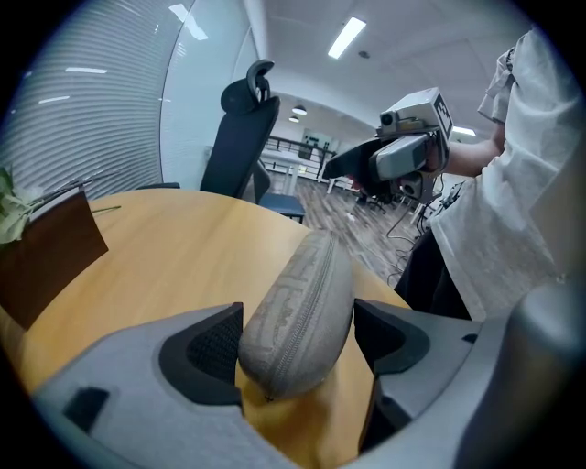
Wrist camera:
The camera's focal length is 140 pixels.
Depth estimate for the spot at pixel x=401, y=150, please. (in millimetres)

96 mm

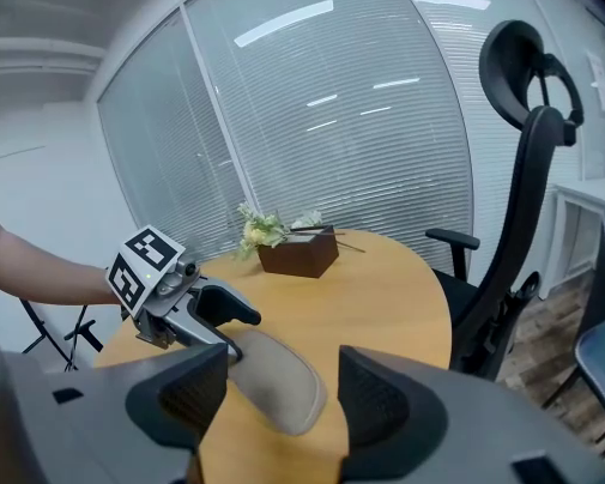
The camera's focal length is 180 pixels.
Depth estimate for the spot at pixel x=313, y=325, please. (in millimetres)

294 mm

